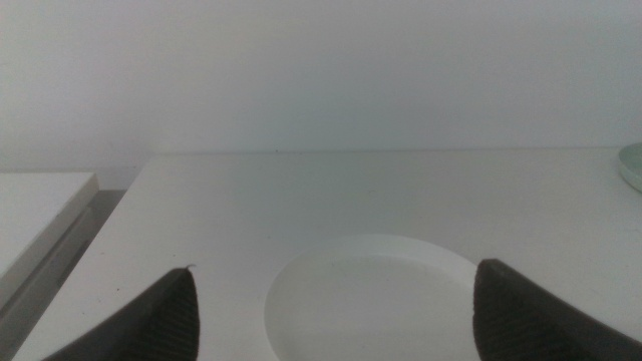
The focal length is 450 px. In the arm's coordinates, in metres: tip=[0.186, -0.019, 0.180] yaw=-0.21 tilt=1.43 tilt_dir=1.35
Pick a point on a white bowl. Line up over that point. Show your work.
White bowl: pixel (371, 295)
Where the gripper would land: below the picture
Offset right in the picture ≈ 0.048 m
Offset up in the picture ≈ 0.198 m
Picture right, in the arm's axes = (cos(yaw), sin(yaw)) = (cos(-0.21), sin(-0.21)) = (0.978, -0.208)
Picture up, in the arm's axes = (-sin(yaw), cos(yaw)) = (0.208, 0.978)
Move = offset right * picture right + offset up * picture up = 0.048 * (0.978, -0.208) + 0.198 * (0.208, 0.978) = (0.088, 0.184) m
Goal = tip + move = (0.186, -0.019) + (0.088, 0.184) = (0.274, 0.165) m
Length of the move = sqrt(0.088^2 + 0.184^2) = 0.204 m
Lined up to begin with (within 0.02 m)? 0.204 >= 0.02, so no
